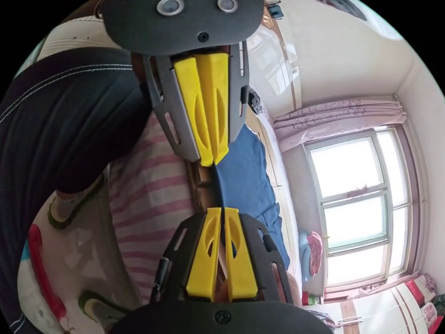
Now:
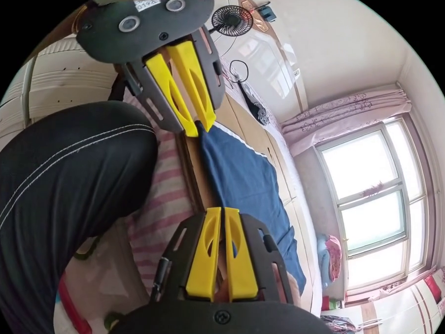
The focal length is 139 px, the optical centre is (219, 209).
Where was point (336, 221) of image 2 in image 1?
[318, 218]
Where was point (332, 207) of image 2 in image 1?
[315, 205]
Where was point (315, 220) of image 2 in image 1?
[298, 216]
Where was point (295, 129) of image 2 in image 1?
[286, 125]
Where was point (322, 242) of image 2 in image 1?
[303, 237]
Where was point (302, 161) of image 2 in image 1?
[290, 157]
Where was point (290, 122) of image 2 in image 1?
[282, 118]
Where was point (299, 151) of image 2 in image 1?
[288, 147]
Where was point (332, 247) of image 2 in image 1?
[313, 243]
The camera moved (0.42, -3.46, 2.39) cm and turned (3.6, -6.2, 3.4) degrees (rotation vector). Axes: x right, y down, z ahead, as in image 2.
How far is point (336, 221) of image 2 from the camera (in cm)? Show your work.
In image 1: (318, 218)
Lens distortion: too large to triangulate
Estimated depth ≈ 235.8 cm
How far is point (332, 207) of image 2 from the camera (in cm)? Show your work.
In image 1: (315, 205)
Lens distortion: too large to triangulate
Estimated depth ≈ 237.9 cm
